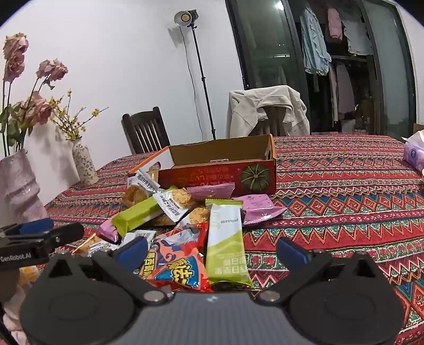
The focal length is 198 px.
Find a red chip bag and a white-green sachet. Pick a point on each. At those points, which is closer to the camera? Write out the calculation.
Red chip bag: pixel (180, 263), depth ≈ 20.8 cm
White-green sachet: pixel (225, 244), depth ≈ 23.4 cm
Comparison: 20.8 < 23.4
Answer: red chip bag
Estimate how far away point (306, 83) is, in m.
1.70
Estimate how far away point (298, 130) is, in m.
1.20
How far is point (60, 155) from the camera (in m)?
0.64
